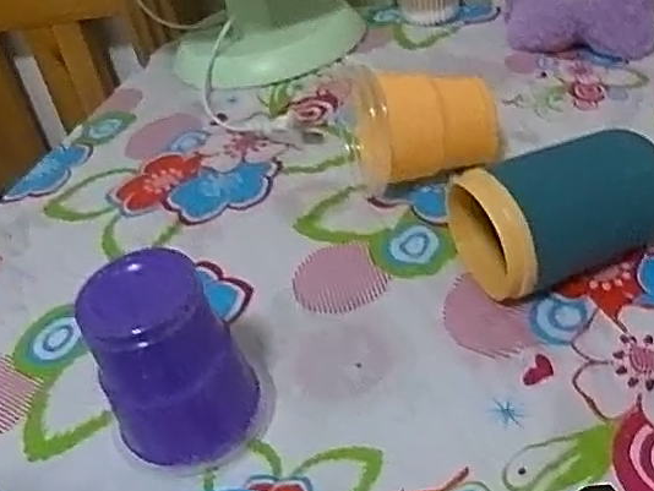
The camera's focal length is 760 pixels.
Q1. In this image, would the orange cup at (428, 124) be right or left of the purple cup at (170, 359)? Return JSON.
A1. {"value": "right"}

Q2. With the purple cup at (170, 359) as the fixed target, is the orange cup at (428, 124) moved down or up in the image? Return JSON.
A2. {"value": "down"}

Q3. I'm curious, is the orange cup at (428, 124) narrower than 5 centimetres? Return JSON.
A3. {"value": false}

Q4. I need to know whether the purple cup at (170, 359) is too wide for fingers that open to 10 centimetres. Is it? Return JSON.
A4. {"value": false}

